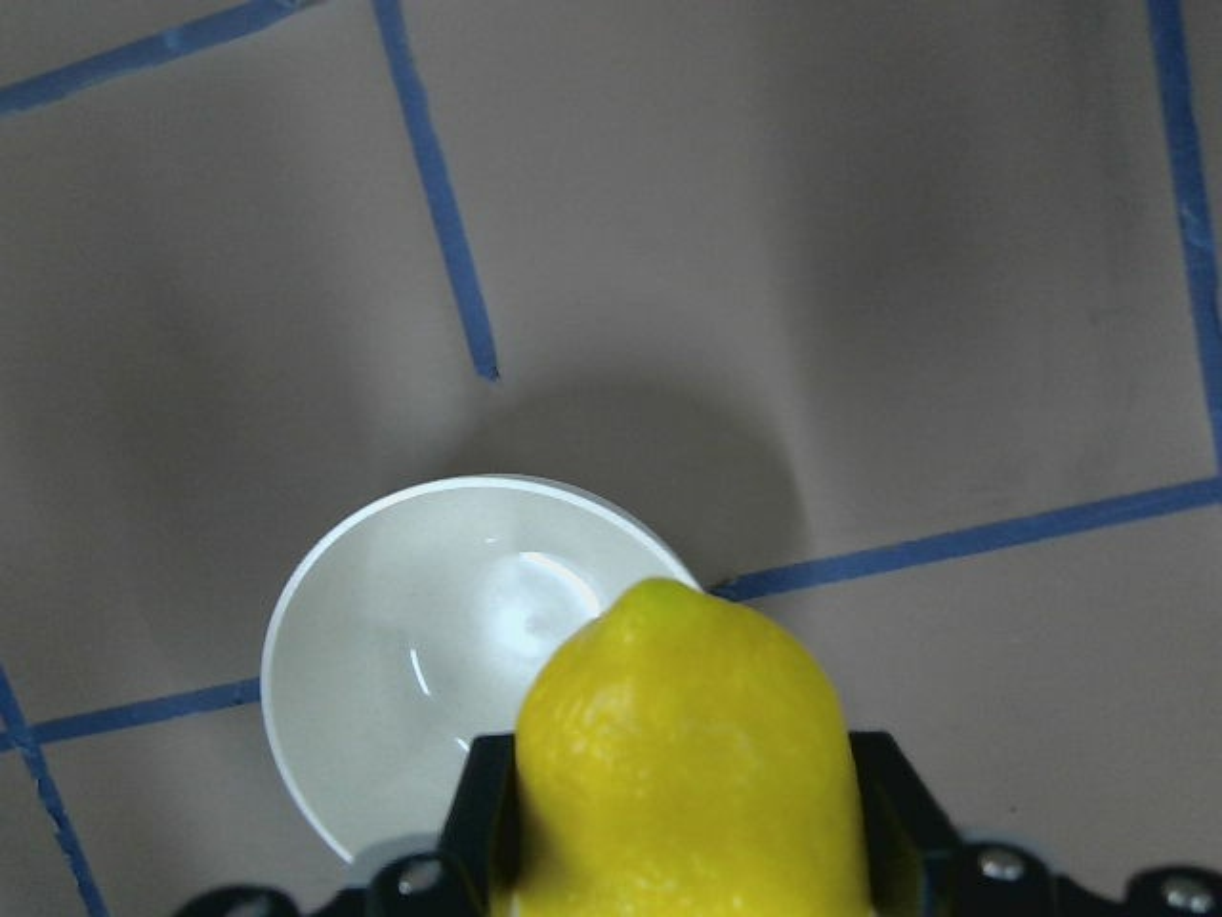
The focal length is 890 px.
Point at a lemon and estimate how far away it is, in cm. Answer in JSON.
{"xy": [690, 778], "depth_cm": 12.5}
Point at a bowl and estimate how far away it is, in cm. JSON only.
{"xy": [417, 621], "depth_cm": 33.5}
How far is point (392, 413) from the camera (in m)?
0.331
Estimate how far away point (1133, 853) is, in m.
0.340
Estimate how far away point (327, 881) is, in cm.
38.1
